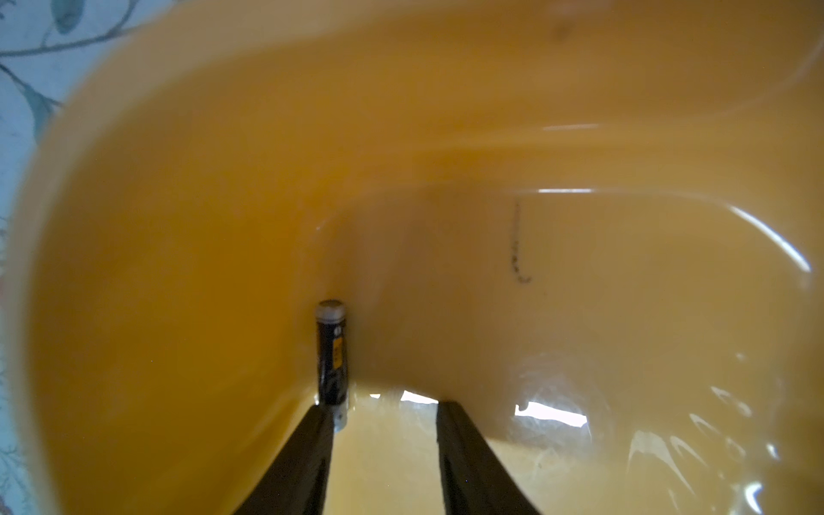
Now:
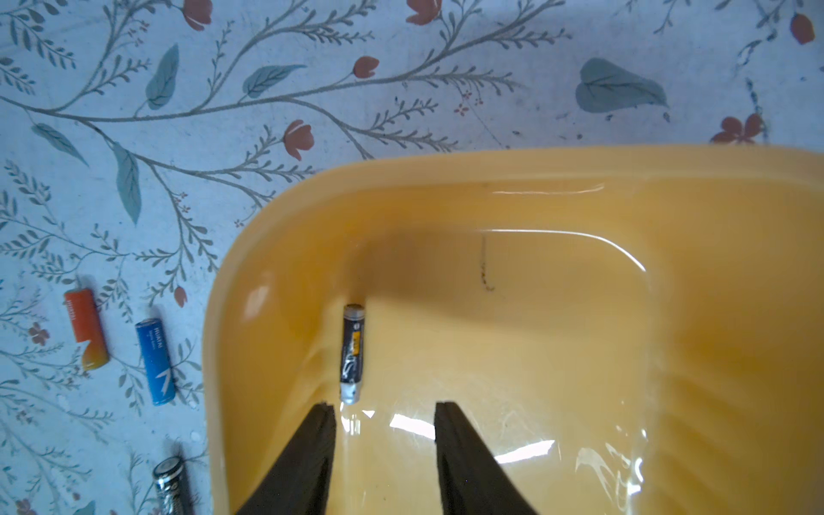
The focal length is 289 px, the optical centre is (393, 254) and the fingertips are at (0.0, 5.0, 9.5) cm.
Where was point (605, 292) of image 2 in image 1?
[718, 288]
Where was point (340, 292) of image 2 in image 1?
[310, 286]
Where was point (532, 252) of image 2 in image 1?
[598, 224]
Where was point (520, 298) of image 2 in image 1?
[573, 294]
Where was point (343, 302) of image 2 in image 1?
[315, 299]
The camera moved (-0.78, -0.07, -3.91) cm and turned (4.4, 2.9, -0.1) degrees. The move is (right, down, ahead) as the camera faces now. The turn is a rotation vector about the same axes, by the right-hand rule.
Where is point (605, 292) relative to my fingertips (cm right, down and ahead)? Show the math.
Same point in image 1: (718, 288)
Lens distortion: small
With the camera's turn undone = (718, 288) rotated by (-4.4, -2.9, 0.1) degrees = (690, 309)
Parallax in x = 690 - 605 = 85 px
Pixels from centre = 690 - 393 = 297 px
Depth = (focal length × move right - pixels from centre × move ahead) / parallax = (289 × (-0.78) - 297 × (-3.91)) / 85 = (-225.42 - (-1161.27)) / 85 = 935.85 / 85 = 11.0 cm
Right of the camera = (x - centre x) × depth / focal length = (605 - 393) × 11.0 / 289 = 8.1 cm
Down from the camera = (y - centre y) × depth / focal length = (292 - 254) × 11.0 / 289 = 1.4 cm
From the fingertips = (right, down, depth) - fingertips = (8.1, 1.4, 11.0) - (0.0, 5.0, 9.5) = (8.1, -3.6, 1.5) cm
Would the fingertips close on that exact spot? no
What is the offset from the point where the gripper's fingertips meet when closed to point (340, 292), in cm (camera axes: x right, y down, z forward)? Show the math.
Same point in image 1: (310, 286)
Lens distortion: small
With the camera's turn undone = (310, 286) rotated by (-4.4, -2.9, 0.1) degrees = (293, 309)
Parallax in x = 293 - 340 = -47 px
Pixels from centre = 293 - 393 = -100 px
Depth = (focal length × move right - pixels from centre × move ahead) / parallax = (289 × (-0.78) - (-100) × (-3.91)) / (-47) = (-225.42 - 391) / (-47) = -616.42 / (-47) = 13.1 cm
Right of the camera = (x - centre x) × depth / focal length = (340 - 393) × 13.1 / 289 = -2.4 cm
Down from the camera = (y - centre y) × depth / focal length = (292 - 254) × 13.1 / 289 = 1.7 cm
From the fingertips = (right, down, depth) - fingertips = (-2.4, 1.7, 13.1) - (0.0, 5.0, 9.5) = (-2.4, -3.3, 3.6) cm
Would the fingertips close on that exact spot? no
